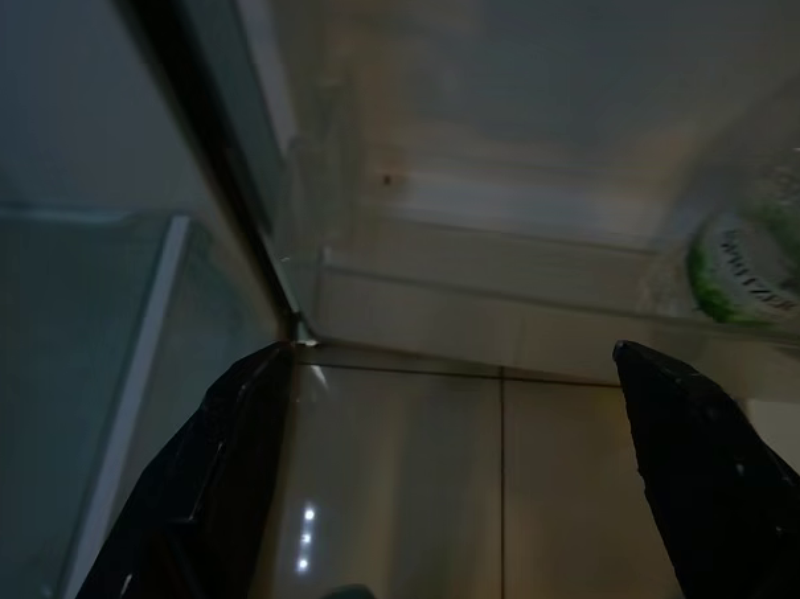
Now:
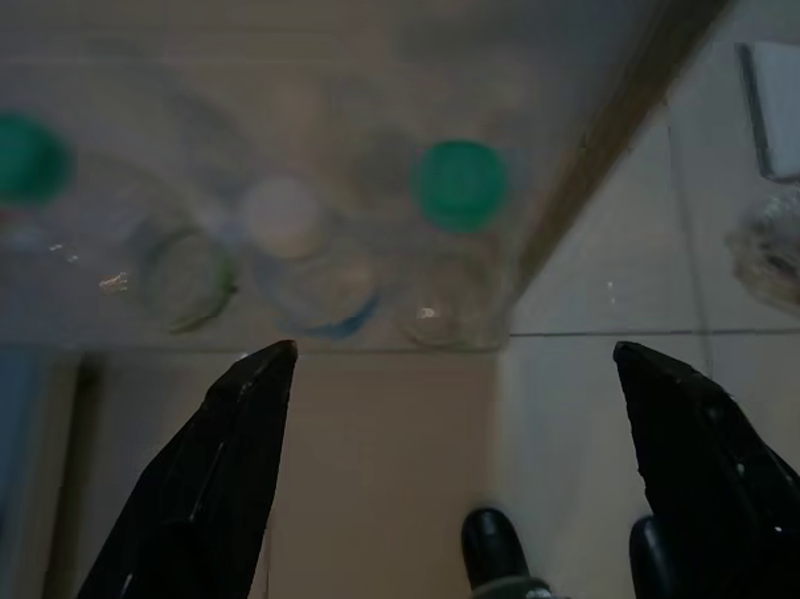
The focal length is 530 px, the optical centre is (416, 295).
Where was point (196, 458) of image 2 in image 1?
on the gripper
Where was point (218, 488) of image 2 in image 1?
on the gripper
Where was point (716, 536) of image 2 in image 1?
on the gripper
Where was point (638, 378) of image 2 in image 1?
on the gripper
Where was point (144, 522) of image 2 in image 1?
on the gripper
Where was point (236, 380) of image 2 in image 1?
on the gripper
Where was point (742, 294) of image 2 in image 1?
out of view
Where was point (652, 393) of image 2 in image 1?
on the gripper
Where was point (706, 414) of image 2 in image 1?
on the gripper
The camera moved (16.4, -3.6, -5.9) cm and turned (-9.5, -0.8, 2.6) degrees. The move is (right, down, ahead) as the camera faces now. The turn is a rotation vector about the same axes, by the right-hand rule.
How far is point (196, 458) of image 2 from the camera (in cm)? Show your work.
Match in image 1: it moves with the camera, so can't triangulate
Depth ≈ 7.4 cm
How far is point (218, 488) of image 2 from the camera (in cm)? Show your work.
Match in image 1: it moves with the camera, so can't triangulate
Depth ≈ 7.2 cm
